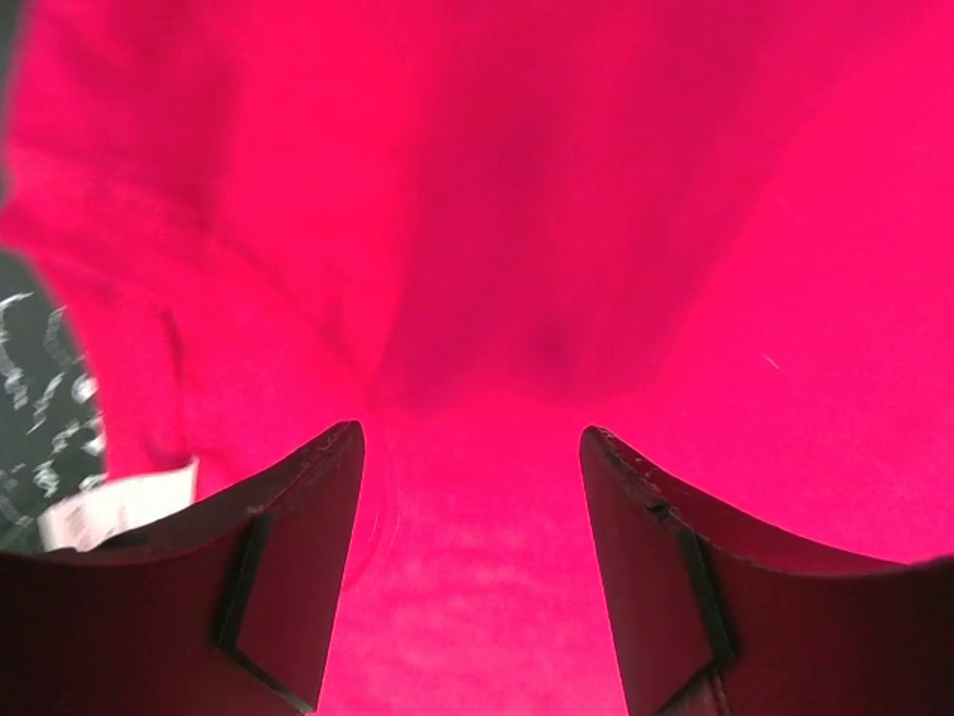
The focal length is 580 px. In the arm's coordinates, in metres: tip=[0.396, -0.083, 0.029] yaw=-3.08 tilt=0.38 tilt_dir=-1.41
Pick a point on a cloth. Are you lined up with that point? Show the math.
Cloth: at (482, 230)
Spot straight below the gripper: (474, 404)
Offset right in the image ≈ 0.001 m
Offset up in the image ≈ 0.050 m
Image right, in the arm's axes = (cos(yaw), sin(yaw)) = (cos(-3.08), sin(-3.08)) = (-0.998, -0.062)
Image up, in the arm's axes = (-sin(yaw), cos(yaw)) = (0.062, -0.998)
Move = offset right × image right + offset up × image up = 0.001 × (-0.998, -0.062) + 0.050 × (0.062, -0.998) = (0.002, -0.050) m
Goal = tip + move = (0.396, -0.083) + (0.002, -0.050) = (0.398, -0.133) m
Distance to move = √(0.002² + (-0.050)²) = 0.050 m
Lined up (within 0.02 m)? 0.050 ≥ 0.02, so no
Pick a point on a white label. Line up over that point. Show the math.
White label: at (84, 521)
Spot straight below the gripper: (474, 404)
Offset right in the image ≈ -0.104 m
Offset up in the image ≈ -0.024 m
Image right, in the arm's axes = (cos(yaw), sin(yaw)) = (cos(-3.08), sin(-3.08)) = (-0.998, -0.062)
Image up, in the arm's axes = (-sin(yaw), cos(yaw)) = (0.062, -0.998)
Move = offset right × image right + offset up × image up = -0.104 × (-0.998, -0.062) + (-0.024) × (0.062, -0.998) = (0.102, 0.030) m
Goal = tip + move = (0.396, -0.083) + (0.102, 0.030) = (0.498, -0.053) m
Distance to move = √(0.102² + 0.030²) = 0.106 m
Lined up before moving (within 0.02 m)? 0.106 ≥ 0.02, so no
